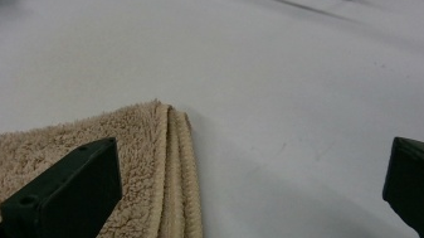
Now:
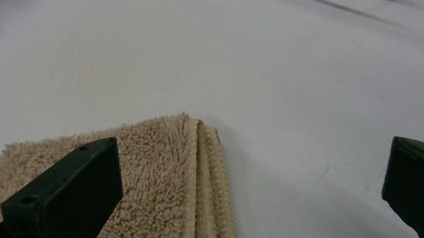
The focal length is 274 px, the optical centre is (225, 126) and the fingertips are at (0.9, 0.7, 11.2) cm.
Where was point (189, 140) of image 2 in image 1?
[160, 122]
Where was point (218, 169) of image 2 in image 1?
[186, 147]
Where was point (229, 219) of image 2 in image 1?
[194, 189]
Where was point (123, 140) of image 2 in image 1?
[103, 125]
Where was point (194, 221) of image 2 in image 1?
[162, 190]
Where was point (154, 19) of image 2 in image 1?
[136, 24]
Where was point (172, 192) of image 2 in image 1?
[144, 166]
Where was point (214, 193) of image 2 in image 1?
[182, 168]
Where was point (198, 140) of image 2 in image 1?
[168, 122]
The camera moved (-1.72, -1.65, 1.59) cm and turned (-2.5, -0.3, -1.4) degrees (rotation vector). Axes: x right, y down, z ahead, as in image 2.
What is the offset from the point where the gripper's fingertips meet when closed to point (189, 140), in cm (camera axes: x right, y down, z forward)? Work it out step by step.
Same point in image 1: (160, 122)
Lens distortion: small
Corrected for the turn = (160, 122) rotated by (2.5, 0.3, 1.4) degrees = (162, 108)
Parallax in y = 108 - 140 = -32 px
Pixels from centre = 108 - 126 = -18 px
Depth = (focal length * move down - pixels from centre * move ahead) / parallax = (274 * (-1.65) - (-18) * 1.59) / (-32) = (-452.1 - (-28.62)) / (-32) = -423.48 / (-32) = 13.2 cm
Right of the camera = (x - centre x) * depth / focal length = (189 - 225) * 13.2 / 274 = -1.7 cm
Down from the camera = (y - centre y) * depth / focal length = (140 - 126) * 13.2 / 274 = 0.7 cm
From the fingertips = (right, down, depth) - fingertips = (-1.7, 0.7, 13.2) - (0.9, 0.7, 11.2) = (-2.6, 0.0, 2.0) cm
Is that point where the fingertips would close? no
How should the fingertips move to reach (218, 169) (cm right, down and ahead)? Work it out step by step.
Same point in image 1: (186, 147)
Lens distortion: small
Corrected for the turn = (186, 147) rotated by (2.5, 0.3, 1.4) degrees = (187, 134)
Parallax in y = 134 - 169 = -35 px
Pixels from centre = 134 - 126 = 8 px
Depth = (focal length * move down - pixels from centre * move ahead) / parallax = (274 * (-1.65) - 8 * 1.59) / (-35) = (-452.1 - 12.72) / (-35) = -464.82 / (-35) = 13.3 cm
Right of the camera = (x - centre x) * depth / focal length = (218 - 225) * 13.3 / 274 = -0.3 cm
Down from the camera = (y - centre y) * depth / focal length = (169 - 126) * 13.3 / 274 = 2.1 cm
From the fingertips = (right, down, depth) - fingertips = (-0.3, 2.1, 13.3) - (0.9, 0.7, 11.2) = (-1.2, 1.4, 2.1) cm
Is that point where the fingertips would close? no
